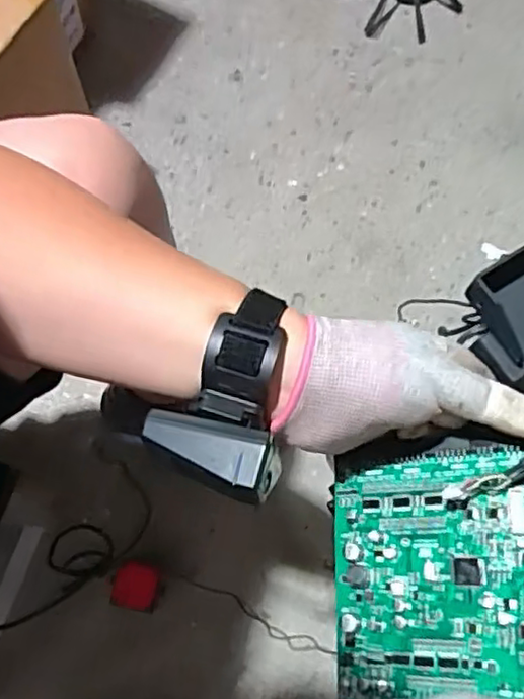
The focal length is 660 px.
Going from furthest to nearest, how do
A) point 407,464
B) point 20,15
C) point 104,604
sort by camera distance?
point 104,604 → point 20,15 → point 407,464

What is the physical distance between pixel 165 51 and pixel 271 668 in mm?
953

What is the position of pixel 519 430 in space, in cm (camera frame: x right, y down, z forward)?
(13.0, 4.2, 34.4)

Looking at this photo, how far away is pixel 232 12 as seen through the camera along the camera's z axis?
1.15 metres

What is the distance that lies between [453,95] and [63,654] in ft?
3.33

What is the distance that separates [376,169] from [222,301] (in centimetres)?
78.0

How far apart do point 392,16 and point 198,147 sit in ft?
1.38

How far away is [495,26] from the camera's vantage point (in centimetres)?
117.4

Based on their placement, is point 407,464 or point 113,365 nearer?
point 113,365

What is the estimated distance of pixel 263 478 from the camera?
31.9cm

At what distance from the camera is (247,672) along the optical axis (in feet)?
2.69

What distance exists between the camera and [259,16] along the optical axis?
1131mm

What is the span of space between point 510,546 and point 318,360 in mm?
142

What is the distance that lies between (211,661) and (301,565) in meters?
0.17

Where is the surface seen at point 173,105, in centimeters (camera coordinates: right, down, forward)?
(-14.1, -38.0, 106.0)

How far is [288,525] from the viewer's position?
894 millimetres

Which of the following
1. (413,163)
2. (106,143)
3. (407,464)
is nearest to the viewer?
(407,464)

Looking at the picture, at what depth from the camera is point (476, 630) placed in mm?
340

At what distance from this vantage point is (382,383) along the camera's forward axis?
0.33 meters

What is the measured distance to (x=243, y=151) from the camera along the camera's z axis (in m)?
1.04

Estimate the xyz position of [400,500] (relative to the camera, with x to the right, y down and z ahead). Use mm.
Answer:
(80, 88, 382)

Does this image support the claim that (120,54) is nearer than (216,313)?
No

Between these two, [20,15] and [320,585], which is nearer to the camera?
[20,15]
